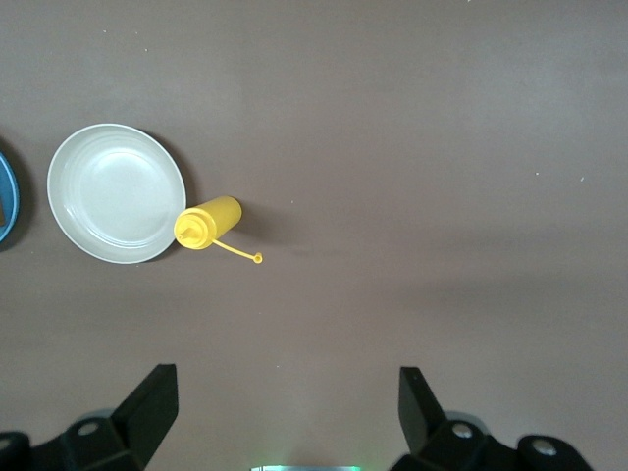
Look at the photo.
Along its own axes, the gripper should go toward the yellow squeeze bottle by 10.4 centimetres left and 4.6 centimetres up.
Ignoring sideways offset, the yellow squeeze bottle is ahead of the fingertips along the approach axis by 25.0 centimetres.
